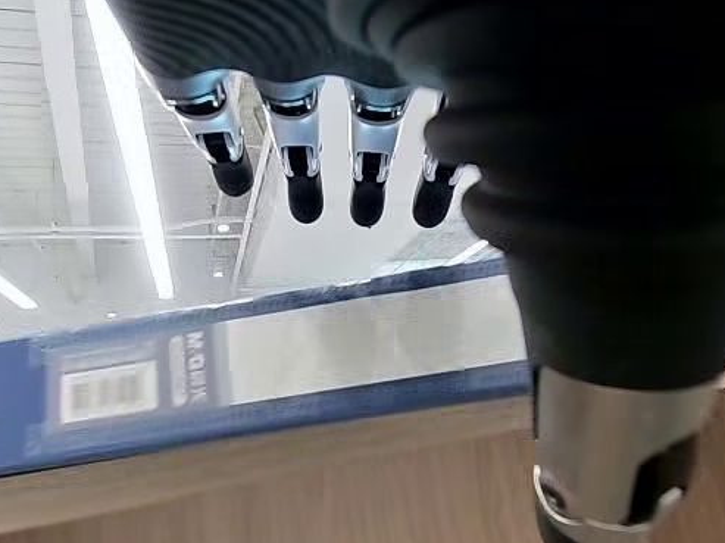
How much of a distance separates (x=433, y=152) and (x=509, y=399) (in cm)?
8.7

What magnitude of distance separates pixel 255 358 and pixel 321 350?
0.74 inches

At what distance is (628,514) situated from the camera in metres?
0.066

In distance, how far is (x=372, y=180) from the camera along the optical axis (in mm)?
159

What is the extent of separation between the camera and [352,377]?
124 mm

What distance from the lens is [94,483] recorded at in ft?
0.377

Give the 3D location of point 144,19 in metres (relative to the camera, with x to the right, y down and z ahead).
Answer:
(-0.030, -0.034, 0.066)

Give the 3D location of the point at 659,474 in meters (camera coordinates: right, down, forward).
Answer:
(0.041, 0.028, 0.063)

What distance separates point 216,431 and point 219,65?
86mm

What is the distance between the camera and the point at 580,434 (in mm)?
63

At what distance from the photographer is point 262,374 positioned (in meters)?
0.124

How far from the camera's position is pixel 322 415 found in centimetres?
12.0

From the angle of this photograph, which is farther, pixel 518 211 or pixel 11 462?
pixel 11 462

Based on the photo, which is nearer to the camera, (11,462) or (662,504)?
(662,504)

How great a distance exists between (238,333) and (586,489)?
0.093 metres

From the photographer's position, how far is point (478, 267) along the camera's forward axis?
0.141m

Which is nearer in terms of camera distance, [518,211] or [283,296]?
[518,211]

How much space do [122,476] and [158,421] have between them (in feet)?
0.057

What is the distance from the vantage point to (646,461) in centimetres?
6.2

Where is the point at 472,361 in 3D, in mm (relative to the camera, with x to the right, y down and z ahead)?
(31, 25, 128)
